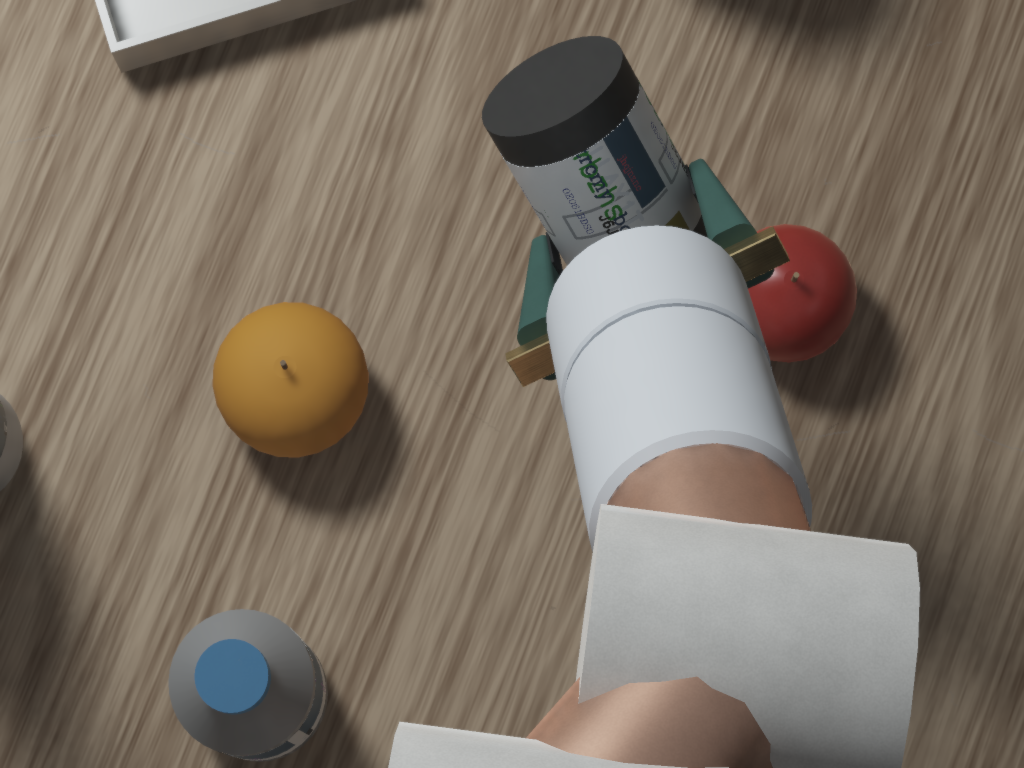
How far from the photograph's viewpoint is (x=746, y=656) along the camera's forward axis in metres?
0.760

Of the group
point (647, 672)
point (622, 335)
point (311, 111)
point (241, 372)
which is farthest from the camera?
point (311, 111)

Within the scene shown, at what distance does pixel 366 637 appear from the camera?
1204mm

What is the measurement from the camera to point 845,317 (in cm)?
118.7

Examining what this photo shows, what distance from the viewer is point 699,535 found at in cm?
78.5

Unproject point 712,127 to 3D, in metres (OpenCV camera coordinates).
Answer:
(0.095, -0.121, 1.246)

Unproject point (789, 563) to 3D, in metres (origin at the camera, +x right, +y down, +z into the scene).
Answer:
(0.082, 0.053, 0.776)

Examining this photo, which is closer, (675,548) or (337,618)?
(675,548)

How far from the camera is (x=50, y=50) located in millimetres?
1252

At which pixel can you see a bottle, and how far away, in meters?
(588, 146), 0.980 meters

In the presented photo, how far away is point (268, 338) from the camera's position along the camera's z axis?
3.820 ft

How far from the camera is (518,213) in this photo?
4.063 feet

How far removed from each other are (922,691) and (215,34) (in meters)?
0.448

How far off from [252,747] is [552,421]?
220mm

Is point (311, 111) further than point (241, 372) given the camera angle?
Yes

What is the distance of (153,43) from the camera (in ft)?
4.015

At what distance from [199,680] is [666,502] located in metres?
0.314

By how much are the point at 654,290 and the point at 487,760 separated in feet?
0.760
